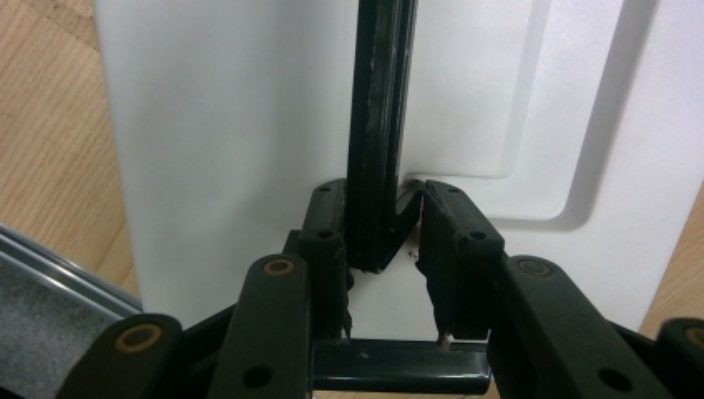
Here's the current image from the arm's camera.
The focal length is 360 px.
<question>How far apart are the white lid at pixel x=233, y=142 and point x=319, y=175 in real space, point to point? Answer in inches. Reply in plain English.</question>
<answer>approx 1.2 in</answer>
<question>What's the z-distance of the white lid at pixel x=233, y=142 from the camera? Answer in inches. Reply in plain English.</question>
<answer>Roughly 4.3 in from the viewpoint.</answer>
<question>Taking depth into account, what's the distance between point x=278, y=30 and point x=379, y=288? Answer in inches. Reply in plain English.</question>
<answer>My estimate is 3.4 in.</answer>
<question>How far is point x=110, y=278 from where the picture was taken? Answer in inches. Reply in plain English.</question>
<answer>Somewhere near 5.6 in.</answer>
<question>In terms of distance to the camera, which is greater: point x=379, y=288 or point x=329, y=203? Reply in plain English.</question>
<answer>Point x=379, y=288 is the farther one.</answer>
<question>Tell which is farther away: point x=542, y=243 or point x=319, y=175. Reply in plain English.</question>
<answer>Point x=542, y=243 lies farther out.</answer>
